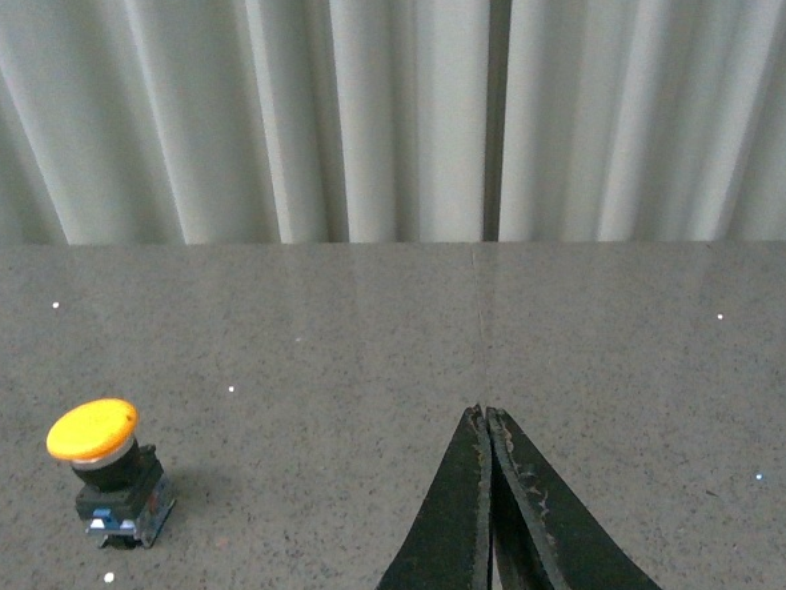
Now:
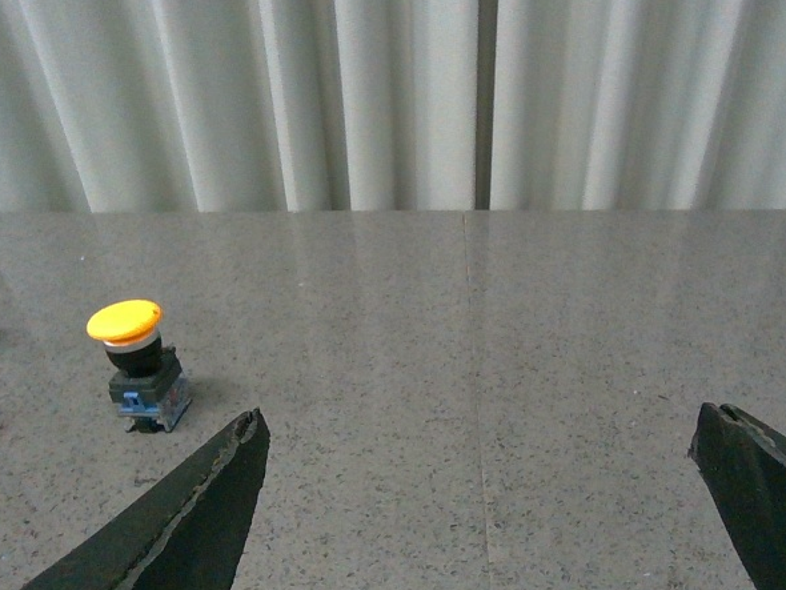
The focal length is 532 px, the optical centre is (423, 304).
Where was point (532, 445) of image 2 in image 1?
hidden
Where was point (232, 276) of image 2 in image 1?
[221, 328]
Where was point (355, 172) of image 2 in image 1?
[354, 200]
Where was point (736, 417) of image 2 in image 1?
on the gripper
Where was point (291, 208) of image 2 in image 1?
[284, 239]
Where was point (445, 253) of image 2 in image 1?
[455, 298]
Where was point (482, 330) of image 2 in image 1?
[502, 402]
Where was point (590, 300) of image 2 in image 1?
[618, 359]
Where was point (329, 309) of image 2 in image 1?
[330, 373]
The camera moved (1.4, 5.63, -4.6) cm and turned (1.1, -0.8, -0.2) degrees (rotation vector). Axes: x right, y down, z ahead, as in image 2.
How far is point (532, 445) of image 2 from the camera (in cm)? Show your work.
In image 1: hidden, so can't triangulate
Depth ≈ 31.7 cm
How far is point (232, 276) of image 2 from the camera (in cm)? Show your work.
In image 1: (221, 328)
Lens distortion: small
Without the rotation = (221, 328) rotated by (-1.1, 0.8, 0.2) degrees = (229, 337)
Shift in y = 337 − 276 = 61 px
Pixels from centre = 337 − 304 = 33 px
Depth = (focal length × move down − pixels from centre × move ahead) / shift = (532 × 5.63 − 33 × (-4.6)) / 61 = (2995.16 − (-151.8)) / 61 = 3146.96 / 61 = 51.6 cm
